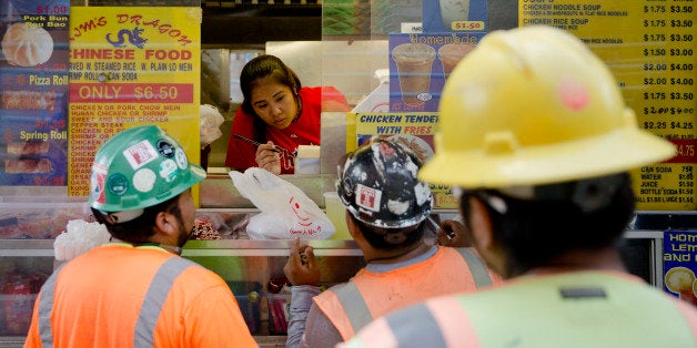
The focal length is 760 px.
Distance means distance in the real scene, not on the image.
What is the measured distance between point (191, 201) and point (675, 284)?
207 cm

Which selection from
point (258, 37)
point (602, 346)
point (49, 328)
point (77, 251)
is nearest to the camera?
point (602, 346)

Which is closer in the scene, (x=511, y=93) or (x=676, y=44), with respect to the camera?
(x=511, y=93)

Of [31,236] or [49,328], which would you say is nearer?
[49,328]

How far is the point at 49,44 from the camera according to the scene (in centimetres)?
348

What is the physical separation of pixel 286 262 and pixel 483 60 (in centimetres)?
193

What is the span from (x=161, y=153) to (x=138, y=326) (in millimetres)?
567

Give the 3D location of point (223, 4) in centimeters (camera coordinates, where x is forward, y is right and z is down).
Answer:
(617, -102, -138)

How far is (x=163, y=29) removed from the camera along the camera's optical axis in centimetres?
354

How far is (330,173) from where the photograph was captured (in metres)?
3.46

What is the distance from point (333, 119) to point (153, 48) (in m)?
0.91

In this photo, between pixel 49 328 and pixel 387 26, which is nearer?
pixel 49 328

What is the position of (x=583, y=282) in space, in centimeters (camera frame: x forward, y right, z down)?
(121, 37, 17)

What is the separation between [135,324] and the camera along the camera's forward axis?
82.3 inches

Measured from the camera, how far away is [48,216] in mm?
3176

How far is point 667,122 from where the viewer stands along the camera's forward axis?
3.41 metres

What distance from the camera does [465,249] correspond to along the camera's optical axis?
2.53 metres

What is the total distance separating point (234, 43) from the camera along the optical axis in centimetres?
648

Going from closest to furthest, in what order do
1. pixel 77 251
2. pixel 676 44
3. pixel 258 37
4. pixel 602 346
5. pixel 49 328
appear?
pixel 602 346
pixel 49 328
pixel 77 251
pixel 676 44
pixel 258 37

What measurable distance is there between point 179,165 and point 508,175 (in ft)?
4.76

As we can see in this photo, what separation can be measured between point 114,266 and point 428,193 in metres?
1.00

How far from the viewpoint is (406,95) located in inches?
132

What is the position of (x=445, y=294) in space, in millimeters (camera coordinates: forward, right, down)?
(2297, 294, 364)
